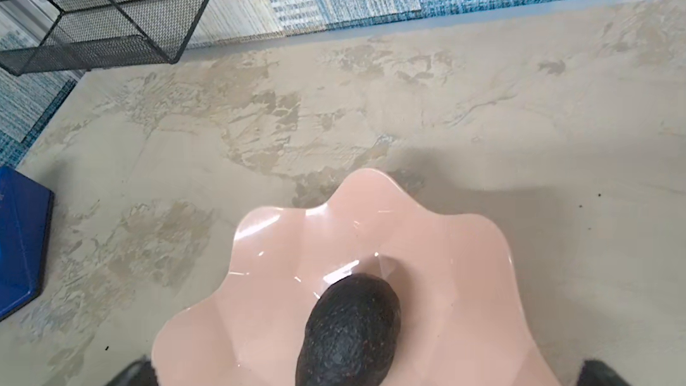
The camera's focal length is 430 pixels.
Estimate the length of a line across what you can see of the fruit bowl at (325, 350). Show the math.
Actual size ≈ 24.2 cm
Endpoints: (152, 350), (538, 350)
Size in the image = 538 - 152 = 386 px
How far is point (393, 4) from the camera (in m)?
0.51
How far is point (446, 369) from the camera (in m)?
0.27
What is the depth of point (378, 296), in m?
0.27
